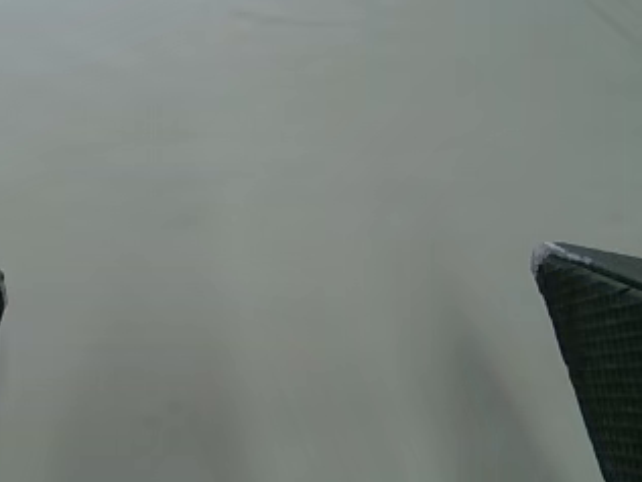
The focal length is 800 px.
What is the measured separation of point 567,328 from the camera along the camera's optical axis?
4.00 inches

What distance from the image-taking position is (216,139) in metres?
0.138

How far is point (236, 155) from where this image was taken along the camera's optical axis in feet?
0.452

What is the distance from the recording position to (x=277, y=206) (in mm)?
135

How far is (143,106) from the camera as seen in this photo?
13.8 cm

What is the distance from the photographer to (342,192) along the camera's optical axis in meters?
0.138

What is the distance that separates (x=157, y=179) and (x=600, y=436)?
76 millimetres

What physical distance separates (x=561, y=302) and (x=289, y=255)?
1.78 inches

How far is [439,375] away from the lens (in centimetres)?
12.8

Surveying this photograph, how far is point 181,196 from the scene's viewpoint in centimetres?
13.2

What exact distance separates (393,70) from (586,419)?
0.252 ft

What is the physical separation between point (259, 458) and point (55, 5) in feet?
0.298

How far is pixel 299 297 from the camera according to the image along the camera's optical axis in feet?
0.423

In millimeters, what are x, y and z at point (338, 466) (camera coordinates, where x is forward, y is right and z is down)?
(119, 2, 33)

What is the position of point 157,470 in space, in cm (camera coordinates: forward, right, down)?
(11.3, -2.3, 3.3)

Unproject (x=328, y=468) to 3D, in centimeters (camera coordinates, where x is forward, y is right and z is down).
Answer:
(11.9, 0.1, 3.3)

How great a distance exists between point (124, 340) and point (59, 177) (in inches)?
1.20
